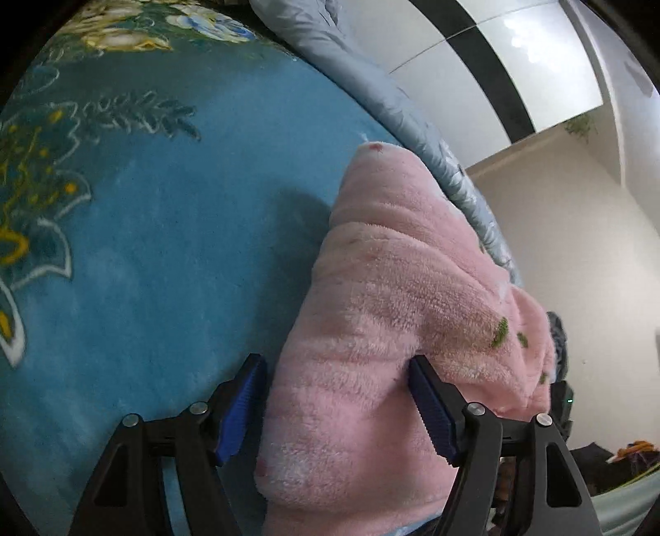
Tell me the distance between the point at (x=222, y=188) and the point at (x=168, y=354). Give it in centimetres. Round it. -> 10 centimetres
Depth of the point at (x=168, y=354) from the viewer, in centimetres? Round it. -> 9 centimetres
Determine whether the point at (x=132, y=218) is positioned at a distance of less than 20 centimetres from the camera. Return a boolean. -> True
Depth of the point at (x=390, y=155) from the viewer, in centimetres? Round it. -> 15 centimetres
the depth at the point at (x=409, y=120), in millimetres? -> 501 millimetres
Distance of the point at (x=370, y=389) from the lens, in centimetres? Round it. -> 9 centimetres
